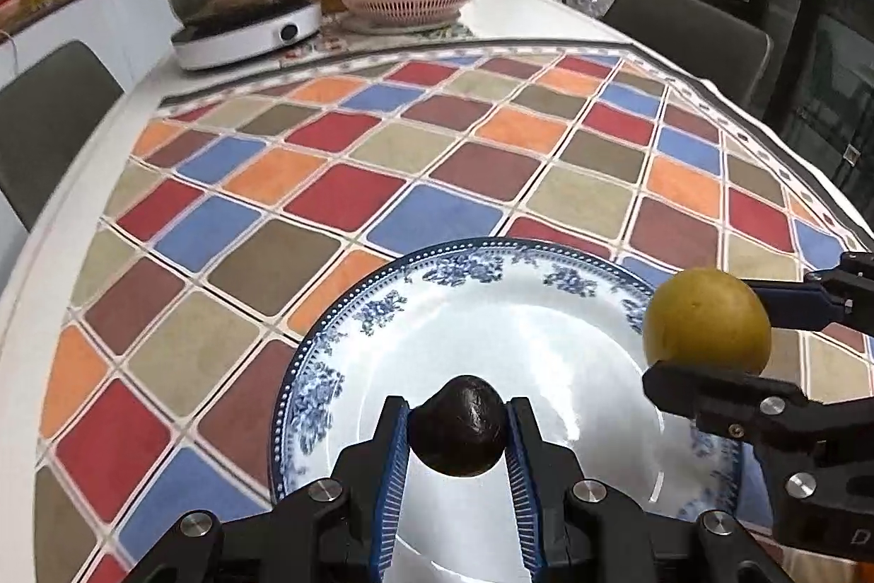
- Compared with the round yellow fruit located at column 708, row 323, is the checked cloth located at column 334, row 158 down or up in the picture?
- Up
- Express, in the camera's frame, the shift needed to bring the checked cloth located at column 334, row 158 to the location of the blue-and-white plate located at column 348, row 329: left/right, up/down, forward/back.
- 4.5 cm right / 12.9 cm down / 12.0 cm back
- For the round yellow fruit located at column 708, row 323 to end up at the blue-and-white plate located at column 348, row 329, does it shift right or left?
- Left
